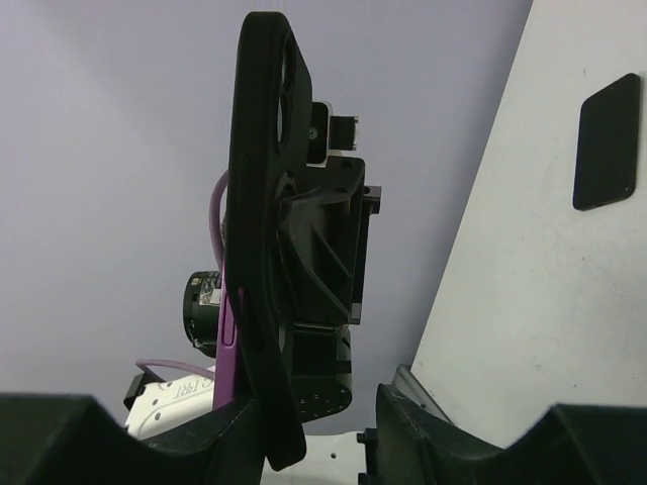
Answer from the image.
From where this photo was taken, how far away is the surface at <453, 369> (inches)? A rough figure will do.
22 inches.

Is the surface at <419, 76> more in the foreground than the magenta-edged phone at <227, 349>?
No.

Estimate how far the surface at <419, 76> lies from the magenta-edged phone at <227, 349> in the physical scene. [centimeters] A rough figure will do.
63 centimeters.

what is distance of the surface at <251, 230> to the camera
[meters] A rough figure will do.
0.12 meters.

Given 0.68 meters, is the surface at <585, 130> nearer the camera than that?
Yes.

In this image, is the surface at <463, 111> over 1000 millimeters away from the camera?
No.

